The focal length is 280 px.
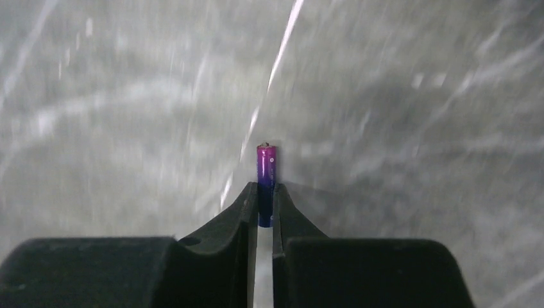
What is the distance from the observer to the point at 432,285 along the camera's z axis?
3.1 cm

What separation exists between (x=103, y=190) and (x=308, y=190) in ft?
0.394

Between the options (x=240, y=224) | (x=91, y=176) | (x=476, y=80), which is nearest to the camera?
(x=240, y=224)

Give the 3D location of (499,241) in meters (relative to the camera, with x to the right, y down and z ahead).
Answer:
(0.120, 0.048, 0.149)

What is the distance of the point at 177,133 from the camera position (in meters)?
0.153

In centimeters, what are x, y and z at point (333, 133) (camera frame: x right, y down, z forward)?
(3.0, -1.0, 14.6)

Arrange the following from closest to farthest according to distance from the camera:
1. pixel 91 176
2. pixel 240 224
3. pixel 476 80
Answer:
pixel 240 224 < pixel 476 80 < pixel 91 176

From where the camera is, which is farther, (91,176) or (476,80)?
(91,176)

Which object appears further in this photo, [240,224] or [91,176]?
[91,176]

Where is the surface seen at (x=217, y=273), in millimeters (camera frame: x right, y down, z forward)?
(-11, 21, 49)

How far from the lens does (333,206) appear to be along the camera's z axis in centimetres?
15.3

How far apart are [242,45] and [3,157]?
15.8cm

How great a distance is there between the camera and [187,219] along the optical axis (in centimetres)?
16.1

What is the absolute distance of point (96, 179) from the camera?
16.2 cm

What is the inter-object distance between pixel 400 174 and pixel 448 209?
0.107 feet

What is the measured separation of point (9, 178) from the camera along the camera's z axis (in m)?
0.167

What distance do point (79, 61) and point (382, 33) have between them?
0.529 feet

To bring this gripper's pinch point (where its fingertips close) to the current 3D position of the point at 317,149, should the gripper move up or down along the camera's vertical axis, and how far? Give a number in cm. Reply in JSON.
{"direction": "up", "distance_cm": 2.1}

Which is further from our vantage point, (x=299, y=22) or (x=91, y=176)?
(x=91, y=176)

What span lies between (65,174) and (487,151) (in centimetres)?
23.5

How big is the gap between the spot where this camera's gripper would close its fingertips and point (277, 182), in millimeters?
7

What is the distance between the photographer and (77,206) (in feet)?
0.545

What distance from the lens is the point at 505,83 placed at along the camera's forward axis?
13.5 centimetres

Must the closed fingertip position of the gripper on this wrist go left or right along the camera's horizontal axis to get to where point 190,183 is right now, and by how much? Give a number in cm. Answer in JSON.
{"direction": "left", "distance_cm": 4.3}

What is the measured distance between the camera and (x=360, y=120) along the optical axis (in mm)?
144

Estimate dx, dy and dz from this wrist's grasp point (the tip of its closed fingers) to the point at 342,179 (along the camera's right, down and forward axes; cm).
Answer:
(4.1, -0.4, 0.1)

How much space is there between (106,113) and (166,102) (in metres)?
0.036
